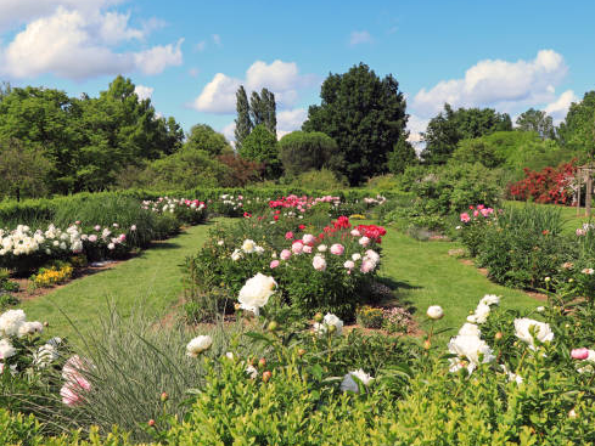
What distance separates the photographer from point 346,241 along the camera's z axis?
5.82 metres

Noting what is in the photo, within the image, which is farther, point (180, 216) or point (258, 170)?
point (258, 170)

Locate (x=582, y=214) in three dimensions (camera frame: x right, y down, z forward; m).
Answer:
(10.20, -0.32, 15.36)

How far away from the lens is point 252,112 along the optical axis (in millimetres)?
45797

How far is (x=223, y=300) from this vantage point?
5497mm

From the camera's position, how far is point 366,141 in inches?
1526

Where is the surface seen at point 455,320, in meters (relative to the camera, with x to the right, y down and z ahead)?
(1.93, 1.19, 5.20)

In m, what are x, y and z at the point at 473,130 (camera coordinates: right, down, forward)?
(21.93, -11.57, 52.34)

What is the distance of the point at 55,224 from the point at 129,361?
7.67 metres

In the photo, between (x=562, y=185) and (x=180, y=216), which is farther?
(x=562, y=185)

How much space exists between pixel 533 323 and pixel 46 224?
924cm

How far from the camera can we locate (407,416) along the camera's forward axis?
1.54 m

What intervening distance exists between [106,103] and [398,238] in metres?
32.2

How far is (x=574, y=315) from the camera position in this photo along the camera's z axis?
3329mm

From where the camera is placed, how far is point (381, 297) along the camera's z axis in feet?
19.8

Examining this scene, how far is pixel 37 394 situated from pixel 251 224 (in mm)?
5016

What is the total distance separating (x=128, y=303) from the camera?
19.1 ft

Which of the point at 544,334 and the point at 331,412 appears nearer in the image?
the point at 331,412

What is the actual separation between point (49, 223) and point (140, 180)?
12.4m

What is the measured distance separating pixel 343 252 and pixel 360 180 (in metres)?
35.4

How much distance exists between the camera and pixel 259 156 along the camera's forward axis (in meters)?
36.0

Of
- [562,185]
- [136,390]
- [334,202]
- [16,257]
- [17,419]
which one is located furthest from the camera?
[562,185]

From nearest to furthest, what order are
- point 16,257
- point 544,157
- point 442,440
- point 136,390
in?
point 442,440 → point 136,390 → point 16,257 → point 544,157
